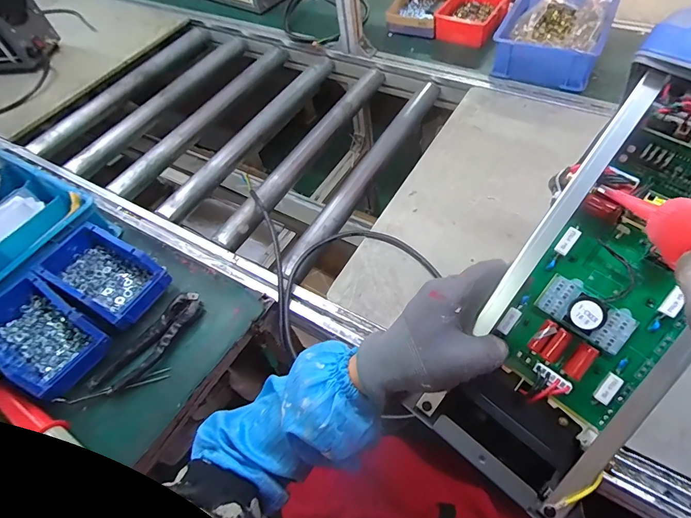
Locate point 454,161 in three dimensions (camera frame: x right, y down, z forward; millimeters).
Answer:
(209, -187, 745)

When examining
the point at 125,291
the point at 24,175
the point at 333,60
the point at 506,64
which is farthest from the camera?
the point at 333,60

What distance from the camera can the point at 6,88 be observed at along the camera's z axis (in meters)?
1.15

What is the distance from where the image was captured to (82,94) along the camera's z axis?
1095 millimetres

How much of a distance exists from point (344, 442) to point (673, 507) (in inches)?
15.51

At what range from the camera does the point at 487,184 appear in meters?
0.69

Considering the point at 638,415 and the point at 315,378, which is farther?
the point at 315,378

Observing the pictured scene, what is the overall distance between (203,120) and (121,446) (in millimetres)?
756

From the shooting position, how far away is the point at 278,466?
0.35 meters

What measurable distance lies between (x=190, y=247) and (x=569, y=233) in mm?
611

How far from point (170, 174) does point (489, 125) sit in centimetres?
88.7

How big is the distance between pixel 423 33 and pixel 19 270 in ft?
3.24

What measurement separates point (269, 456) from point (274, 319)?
0.29 m

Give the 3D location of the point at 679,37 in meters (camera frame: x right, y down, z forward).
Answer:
(0.222, -0.147, 0.250)

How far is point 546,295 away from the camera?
31.2 cm

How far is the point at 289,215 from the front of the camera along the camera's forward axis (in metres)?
1.10

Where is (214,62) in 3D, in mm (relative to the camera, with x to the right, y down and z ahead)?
(-361, -549, 1129)

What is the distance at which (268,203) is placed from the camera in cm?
79.4

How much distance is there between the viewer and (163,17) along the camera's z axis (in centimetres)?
126.6

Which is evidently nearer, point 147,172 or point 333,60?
point 147,172

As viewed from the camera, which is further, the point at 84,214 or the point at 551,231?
the point at 84,214

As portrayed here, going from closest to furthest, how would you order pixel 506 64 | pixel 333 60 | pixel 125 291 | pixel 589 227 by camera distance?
pixel 589 227 < pixel 125 291 < pixel 506 64 < pixel 333 60

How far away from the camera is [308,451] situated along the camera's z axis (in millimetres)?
332
